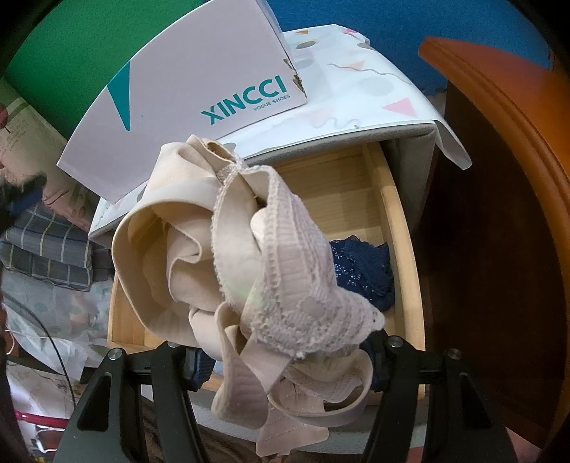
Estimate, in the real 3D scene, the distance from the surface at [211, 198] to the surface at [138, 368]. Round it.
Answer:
around 7 cm
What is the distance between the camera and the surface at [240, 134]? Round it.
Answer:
around 17 cm
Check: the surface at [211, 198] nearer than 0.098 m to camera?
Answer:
yep
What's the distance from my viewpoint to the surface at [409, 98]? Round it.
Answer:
around 12 cm
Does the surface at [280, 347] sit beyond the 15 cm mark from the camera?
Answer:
nope
